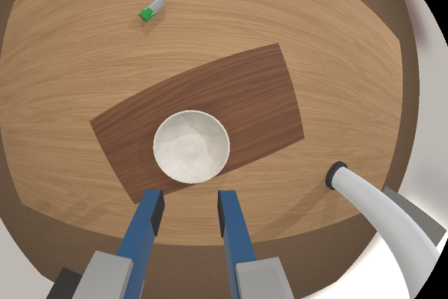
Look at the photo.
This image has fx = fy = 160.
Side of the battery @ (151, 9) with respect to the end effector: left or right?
left

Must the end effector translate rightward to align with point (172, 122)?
no

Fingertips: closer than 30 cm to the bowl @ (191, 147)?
yes

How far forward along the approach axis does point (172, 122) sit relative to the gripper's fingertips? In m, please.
about 0.173 m

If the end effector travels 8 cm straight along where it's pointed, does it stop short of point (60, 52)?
yes

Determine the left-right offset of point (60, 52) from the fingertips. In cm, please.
left by 33.7 cm

